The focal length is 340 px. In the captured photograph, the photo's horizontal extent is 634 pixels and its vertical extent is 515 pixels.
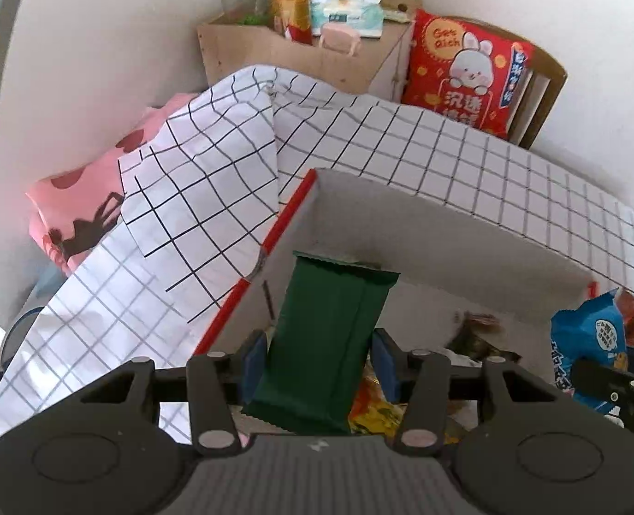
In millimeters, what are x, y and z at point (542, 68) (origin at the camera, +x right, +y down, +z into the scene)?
(660, -555, 738)

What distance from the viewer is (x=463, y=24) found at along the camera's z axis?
2.403 feet

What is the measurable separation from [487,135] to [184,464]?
1.914ft

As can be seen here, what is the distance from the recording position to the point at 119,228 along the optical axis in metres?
0.35

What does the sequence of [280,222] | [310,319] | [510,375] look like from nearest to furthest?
[510,375]
[310,319]
[280,222]

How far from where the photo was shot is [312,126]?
473 mm

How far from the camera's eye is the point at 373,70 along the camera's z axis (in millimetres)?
547

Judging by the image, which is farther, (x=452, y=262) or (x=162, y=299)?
(x=162, y=299)

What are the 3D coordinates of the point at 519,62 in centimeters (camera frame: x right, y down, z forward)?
(57.7, -55.4, 74.5)

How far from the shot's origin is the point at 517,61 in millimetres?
741

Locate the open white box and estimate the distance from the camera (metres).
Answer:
[437,229], 0.288 metres

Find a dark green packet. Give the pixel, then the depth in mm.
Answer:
[327,349], 141 mm

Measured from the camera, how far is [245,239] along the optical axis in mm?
383

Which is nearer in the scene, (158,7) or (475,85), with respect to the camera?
(158,7)

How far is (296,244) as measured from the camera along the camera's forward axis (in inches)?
11.95

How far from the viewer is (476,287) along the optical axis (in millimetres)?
317

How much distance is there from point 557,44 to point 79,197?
1.23 metres

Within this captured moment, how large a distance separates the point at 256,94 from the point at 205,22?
265 mm

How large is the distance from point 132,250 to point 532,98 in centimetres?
110.5
